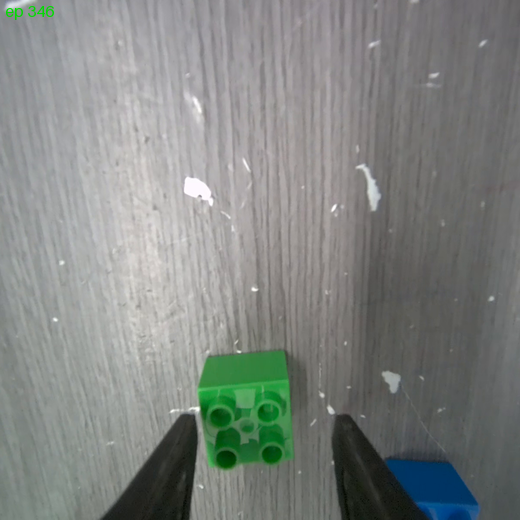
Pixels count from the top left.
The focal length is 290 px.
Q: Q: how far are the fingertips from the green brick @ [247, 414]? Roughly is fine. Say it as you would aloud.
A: One centimetre
